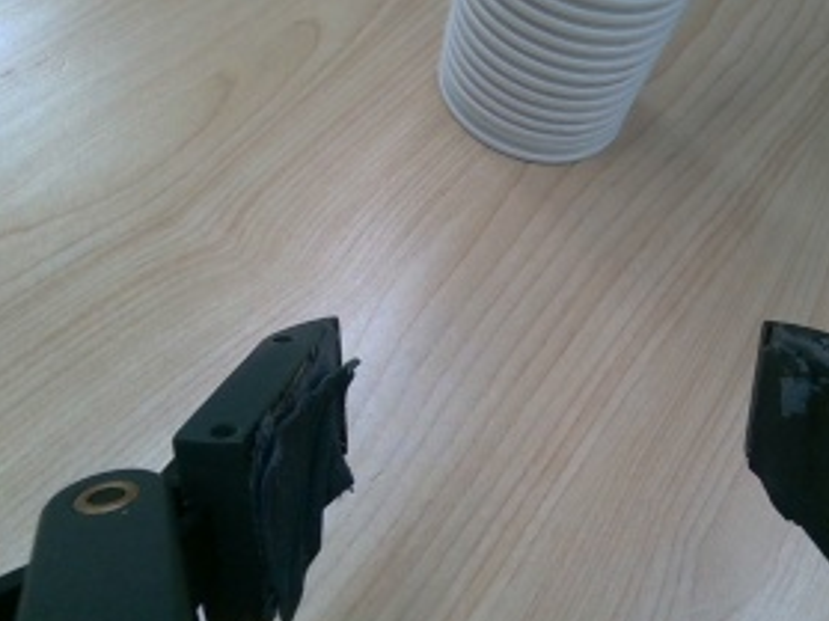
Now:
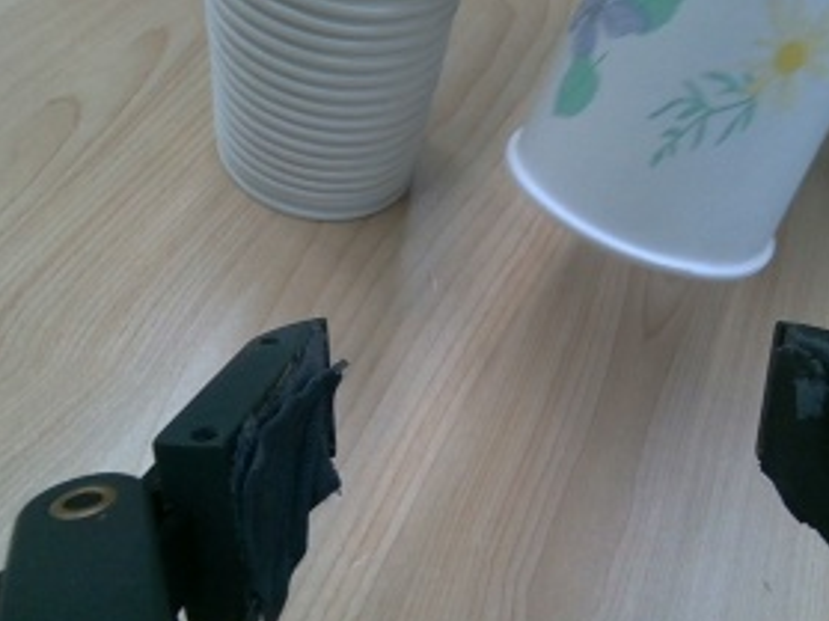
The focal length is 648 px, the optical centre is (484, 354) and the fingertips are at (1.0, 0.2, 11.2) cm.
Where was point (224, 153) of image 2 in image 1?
[444, 87]
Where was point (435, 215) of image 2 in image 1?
[639, 169]
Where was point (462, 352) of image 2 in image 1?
[653, 307]
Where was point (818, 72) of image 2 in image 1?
out of view
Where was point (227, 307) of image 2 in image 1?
[436, 231]
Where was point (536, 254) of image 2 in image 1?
[736, 221]
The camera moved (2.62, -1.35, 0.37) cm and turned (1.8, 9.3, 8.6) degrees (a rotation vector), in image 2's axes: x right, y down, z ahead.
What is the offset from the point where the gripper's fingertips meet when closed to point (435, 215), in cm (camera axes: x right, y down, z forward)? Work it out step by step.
Match in image 1: (639, 169)
Lens distortion: small
Without the rotation = (639, 169) rotated by (-1.8, -9.3, -8.6) degrees = (504, 182)
Shift in x = 504 − 435 = 69 px
Pixels from centre = 504 − 484 = 20 px
Depth = (focal length × move right − pixels from centre × move ahead) ÷ shift = (648 × 2.62 − 20 × 0.37) ÷ 69 = (1697.76 − 7.4) ÷ 69 = 1690.36 ÷ 69 = 24.5 cm
Right of the camera = (x − centre x) × depth ÷ focal length = (435 − 484) × 24.5 ÷ 648 = -1.9 cm
Down from the camera = (y − centre y) × depth ÷ focal length = (215 − 354) × 24.5 ÷ 648 = -5.3 cm
From the fingertips = (right, down, depth) − fingertips = (-1.9, -5.3, 24.5) − (1.0, 0.2, 11.2) = (-2.9, -5.5, 13.3) cm
Between the fingers? no
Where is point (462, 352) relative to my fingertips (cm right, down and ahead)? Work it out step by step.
Match in image 1: (653, 307)
Lens distortion: small
Without the rotation = (653, 307) rotated by (-1.8, -9.3, -8.6) degrees = (537, 312)
Shift in x = 537 − 462 = 75 px
Pixels from centre = 537 − 484 = 53 px
Depth = (focal length × move right − pixels from centre × move ahead) ÷ shift = (648 × 2.62 − 53 × 0.37) ÷ 75 = (1697.76 − 19.61) ÷ 75 = 1678.15 ÷ 75 = 22.4 cm
Right of the camera = (x − centre x) × depth ÷ focal length = (462 − 484) × 22.4 ÷ 648 = -0.8 cm
Down from the camera = (y − centre y) × depth ÷ focal length = (352 − 354) × 22.4 ÷ 648 = -0.1 cm
From the fingertips = (right, down, depth) − fingertips = (-0.8, -0.1, 22.4) − (1.0, 0.2, 11.2) = (-1.8, -0.3, 11.2) cm
Between the fingers? no
